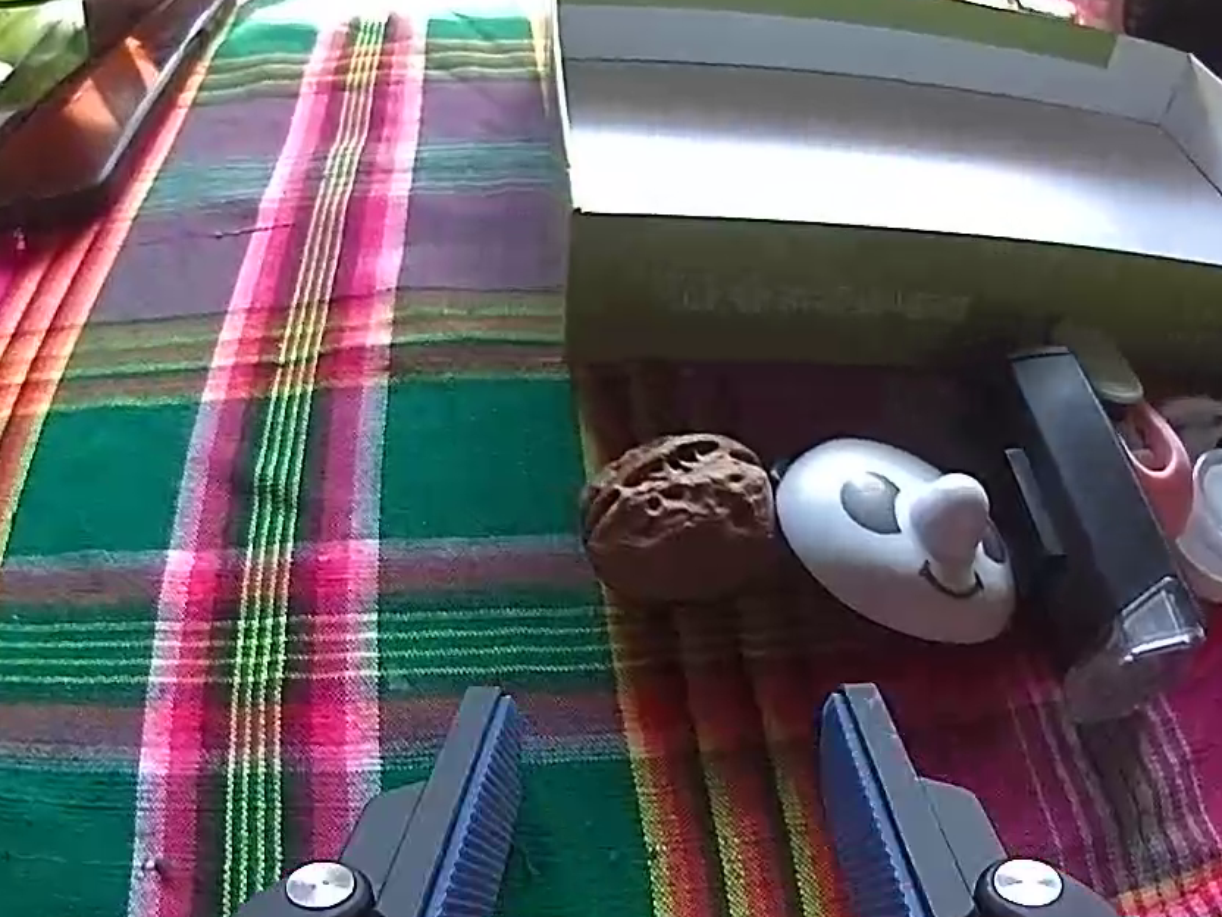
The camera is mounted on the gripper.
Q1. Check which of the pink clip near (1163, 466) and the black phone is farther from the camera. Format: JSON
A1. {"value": "black phone"}

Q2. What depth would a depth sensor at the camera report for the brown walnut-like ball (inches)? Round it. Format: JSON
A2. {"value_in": 5}

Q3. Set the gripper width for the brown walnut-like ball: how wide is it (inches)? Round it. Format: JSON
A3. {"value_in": 1}

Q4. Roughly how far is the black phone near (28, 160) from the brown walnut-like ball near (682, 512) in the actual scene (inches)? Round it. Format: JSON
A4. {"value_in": 9}

